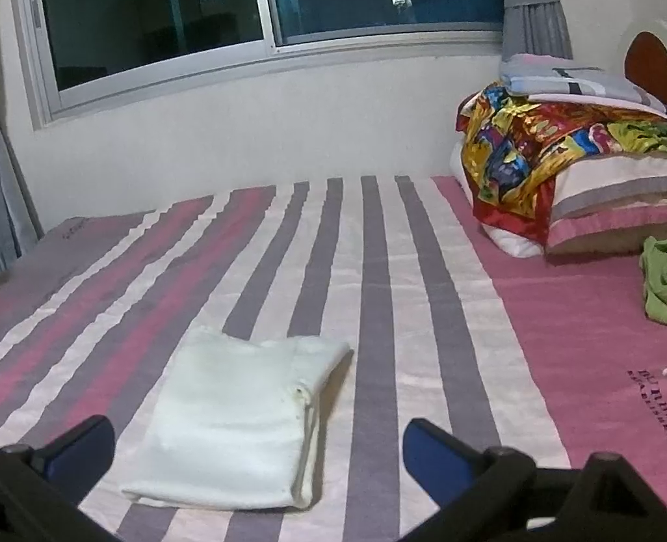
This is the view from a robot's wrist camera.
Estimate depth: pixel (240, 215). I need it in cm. 132.3 centimeters
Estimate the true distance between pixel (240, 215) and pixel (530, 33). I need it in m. 1.046 meters
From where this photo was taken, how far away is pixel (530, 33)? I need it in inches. 49.8 inches
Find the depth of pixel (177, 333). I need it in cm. 72.6 centimeters
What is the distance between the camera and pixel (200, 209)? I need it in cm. 142.9 centimeters
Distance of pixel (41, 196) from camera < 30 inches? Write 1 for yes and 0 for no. 0
